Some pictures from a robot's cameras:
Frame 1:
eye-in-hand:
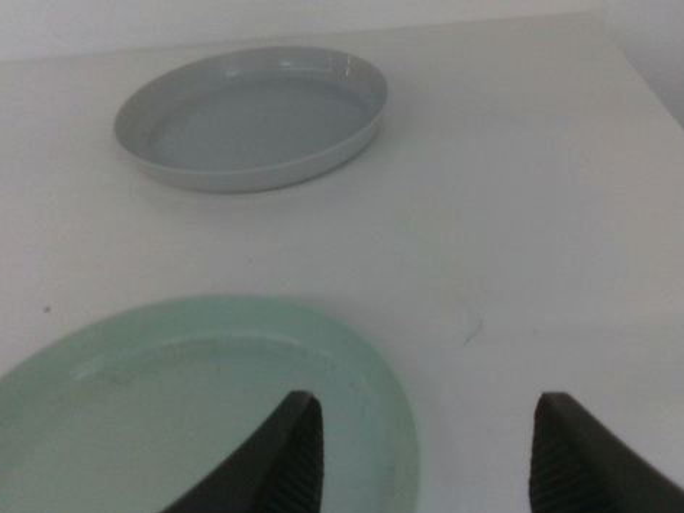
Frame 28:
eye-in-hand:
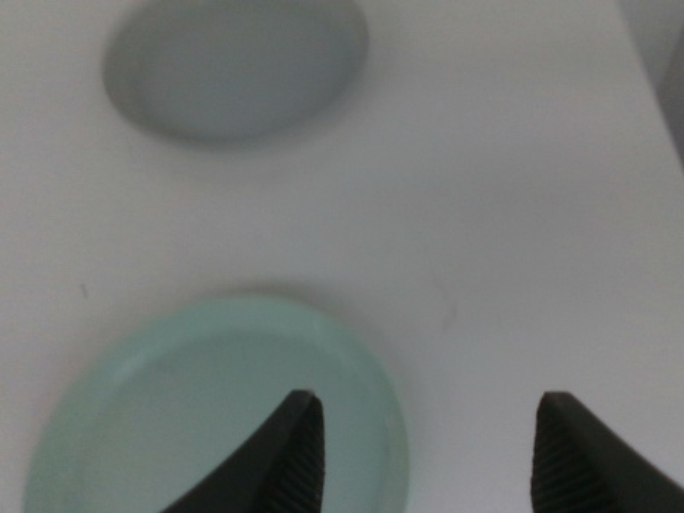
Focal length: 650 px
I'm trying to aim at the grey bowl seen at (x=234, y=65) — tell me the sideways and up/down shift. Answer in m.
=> Left: 0.119 m, up: 0.039 m.
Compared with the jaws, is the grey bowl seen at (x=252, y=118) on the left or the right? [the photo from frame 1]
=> Left.
